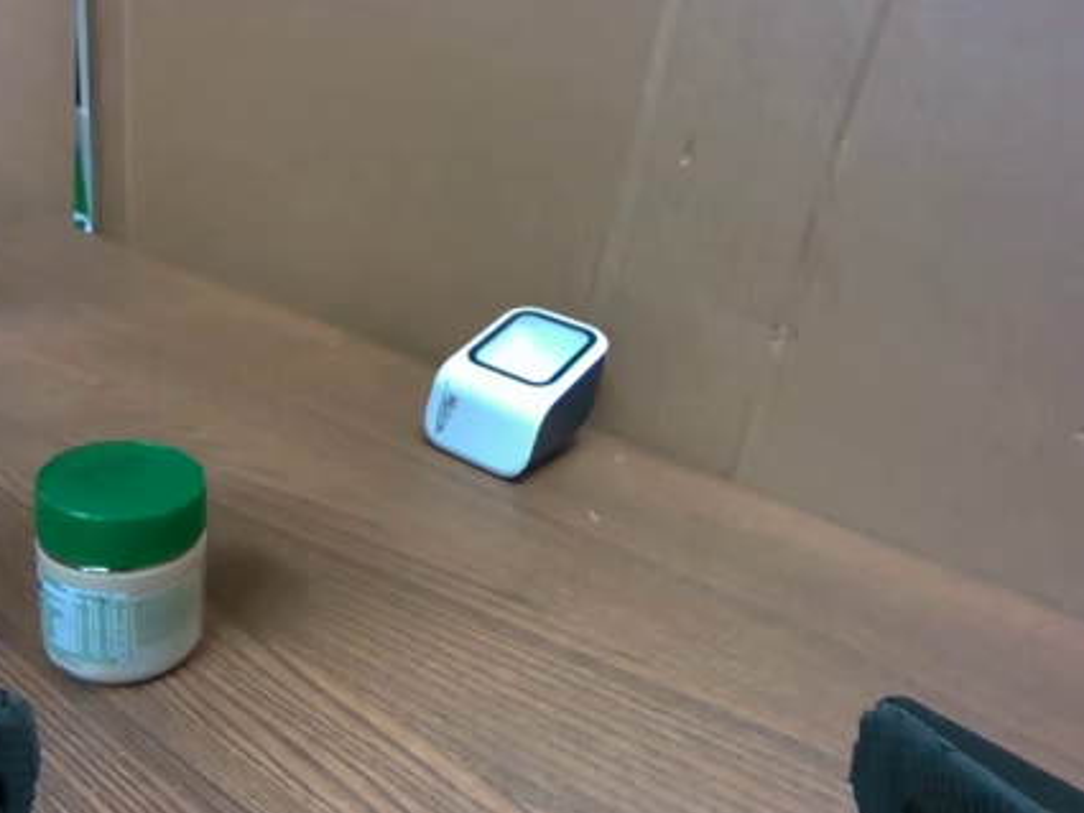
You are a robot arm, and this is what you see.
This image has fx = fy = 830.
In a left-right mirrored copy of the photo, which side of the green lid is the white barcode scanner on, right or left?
left
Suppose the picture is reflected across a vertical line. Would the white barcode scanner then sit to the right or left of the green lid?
left
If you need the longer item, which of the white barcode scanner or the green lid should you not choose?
the green lid
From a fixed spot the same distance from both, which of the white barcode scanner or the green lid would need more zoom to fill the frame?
the green lid
